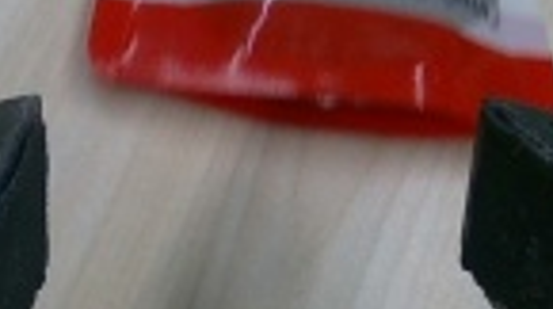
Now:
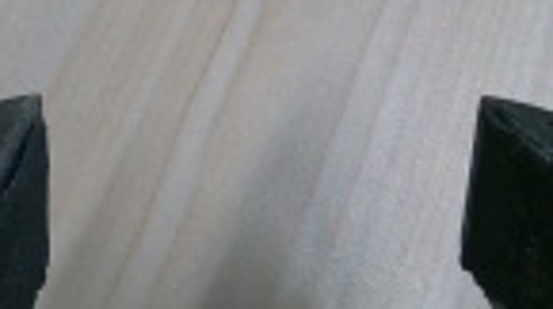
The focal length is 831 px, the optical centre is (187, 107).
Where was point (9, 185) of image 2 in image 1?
on the gripper
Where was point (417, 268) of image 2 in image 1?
out of view
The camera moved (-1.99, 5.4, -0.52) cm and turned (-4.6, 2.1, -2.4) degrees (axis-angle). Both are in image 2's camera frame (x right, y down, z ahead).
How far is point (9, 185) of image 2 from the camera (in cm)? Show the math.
Match in image 1: it moves with the camera, so can't triangulate
Depth ≈ 8.0 cm
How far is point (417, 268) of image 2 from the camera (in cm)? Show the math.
Match in image 1: out of view, so can't triangulate
Depth ≈ 13.5 cm
